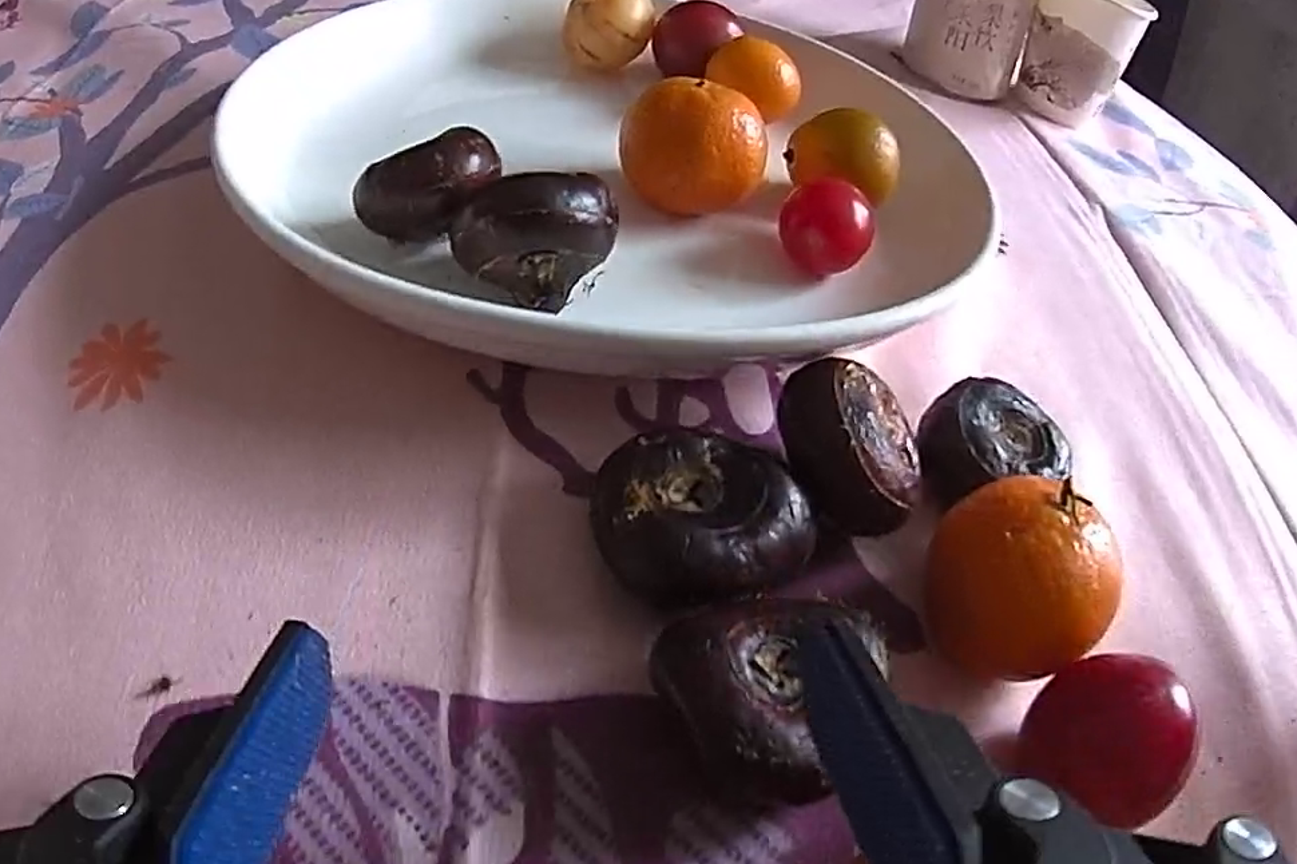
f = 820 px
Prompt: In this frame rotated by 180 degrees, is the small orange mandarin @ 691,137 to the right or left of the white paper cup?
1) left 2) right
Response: 2) right

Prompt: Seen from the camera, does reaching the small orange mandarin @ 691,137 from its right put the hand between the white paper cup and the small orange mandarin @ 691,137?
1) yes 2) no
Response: 1) yes

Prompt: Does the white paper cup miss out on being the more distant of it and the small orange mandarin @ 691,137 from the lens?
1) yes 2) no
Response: 2) no

